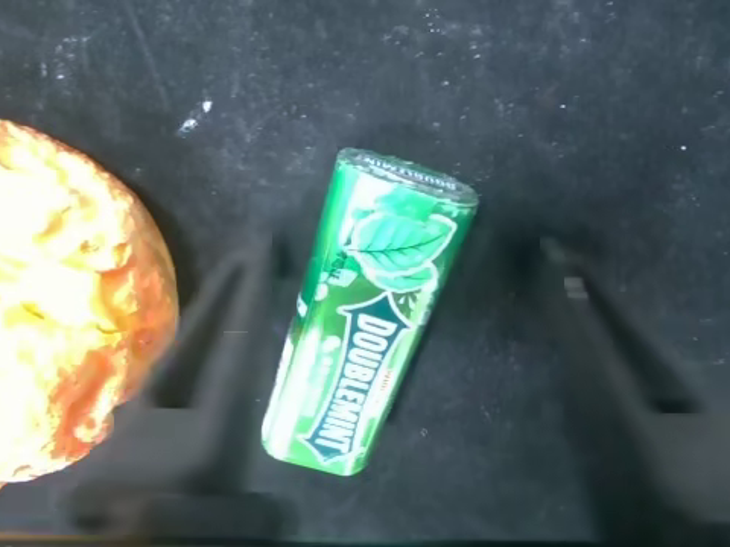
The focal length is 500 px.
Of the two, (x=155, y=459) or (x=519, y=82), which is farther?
(x=519, y=82)

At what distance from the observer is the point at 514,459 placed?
0.147 m

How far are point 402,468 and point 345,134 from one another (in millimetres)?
101

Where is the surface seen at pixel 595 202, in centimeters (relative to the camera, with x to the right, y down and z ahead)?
(5.2, -1.6, 11.2)

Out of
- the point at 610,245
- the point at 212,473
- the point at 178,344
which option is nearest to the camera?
the point at 212,473

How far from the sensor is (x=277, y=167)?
0.111 meters

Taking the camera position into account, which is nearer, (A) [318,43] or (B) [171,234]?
(A) [318,43]

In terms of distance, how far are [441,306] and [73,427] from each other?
8.5cm

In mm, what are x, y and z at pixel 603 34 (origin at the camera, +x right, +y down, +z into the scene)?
(47, -47, 97)

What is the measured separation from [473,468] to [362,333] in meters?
0.070

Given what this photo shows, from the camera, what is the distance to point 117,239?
0.099m

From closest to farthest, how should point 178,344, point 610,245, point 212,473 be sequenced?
point 212,473 → point 178,344 → point 610,245

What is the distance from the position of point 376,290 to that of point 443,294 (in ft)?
0.089

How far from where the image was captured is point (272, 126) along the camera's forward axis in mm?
107

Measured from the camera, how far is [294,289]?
0.125 meters

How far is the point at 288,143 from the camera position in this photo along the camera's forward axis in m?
0.109

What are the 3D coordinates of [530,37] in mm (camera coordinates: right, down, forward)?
(33, -47, 98)

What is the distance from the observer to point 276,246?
11.7 cm

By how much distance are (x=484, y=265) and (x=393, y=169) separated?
1.41 inches

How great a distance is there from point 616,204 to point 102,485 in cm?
11.3

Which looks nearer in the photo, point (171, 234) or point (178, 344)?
point (178, 344)

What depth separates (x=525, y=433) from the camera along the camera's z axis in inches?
5.63

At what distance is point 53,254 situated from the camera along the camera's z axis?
3.55 inches
